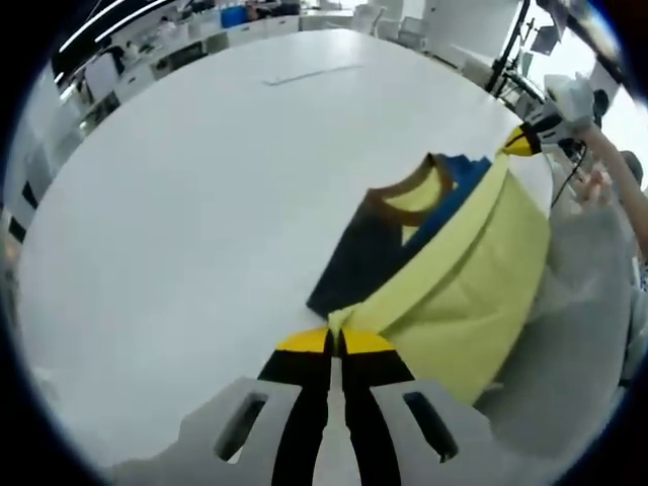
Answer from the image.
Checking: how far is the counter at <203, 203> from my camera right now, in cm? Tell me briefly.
Along the camera's viewing axis, the counter at <203, 203> is 21.5 centimeters out.

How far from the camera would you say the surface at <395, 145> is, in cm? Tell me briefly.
The camera is separated from the surface at <395, 145> by 27.4 centimeters.

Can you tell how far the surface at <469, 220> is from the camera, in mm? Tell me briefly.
Along the camera's viewing axis, the surface at <469, 220> is 172 millimeters out.

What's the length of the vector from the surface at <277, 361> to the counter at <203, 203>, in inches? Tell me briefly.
The estimated distance from the counter at <203, 203> to the surface at <277, 361> is 8.2 inches.

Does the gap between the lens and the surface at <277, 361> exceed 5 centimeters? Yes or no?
Yes.

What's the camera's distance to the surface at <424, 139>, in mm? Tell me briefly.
The surface at <424, 139> sits 290 millimeters from the camera.

